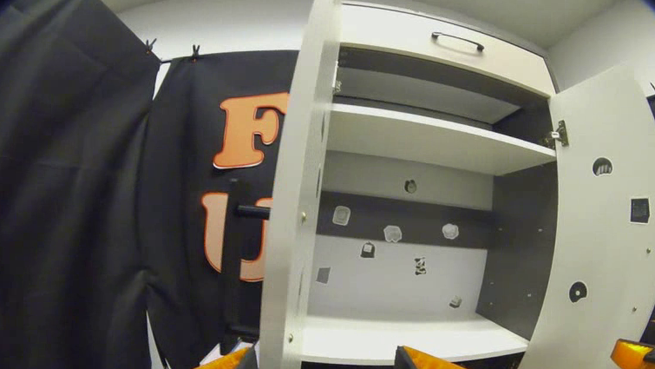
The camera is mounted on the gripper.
Input: Report the depth value at the surface at column 480, row 247. Report lengths in centimeters. Answer in a sentence.
Output: From the lens, the surface at column 480, row 247 is about 63.6 cm away.
Input: Looking at this photo, what's the depth of the surface at column 145, row 56, in centimeters? Answer in a sentence.
Output: The range from the camera to the surface at column 145, row 56 is 87.0 cm.
Input: Compute the depth of the surface at column 266, row 24 in camera coordinates. Report lengths in centimeters. Answer in a sentence.
Output: The distance from the camera to the surface at column 266, row 24 is 94.9 cm.
Input: Guess how far the surface at column 232, row 112 is from the lens. Report lengths in centimeters. Answer in a sentence.
Output: In camera coordinates, the surface at column 232, row 112 has a depth of 83.9 cm.
Input: Taking depth into account, what's the distance between the surface at column 480, row 247 and the surface at column 524, row 310, in centimeters? Answer in a sentence.
Output: The surface at column 480, row 247 and the surface at column 524, row 310 sit about 25.6 cm from each other.
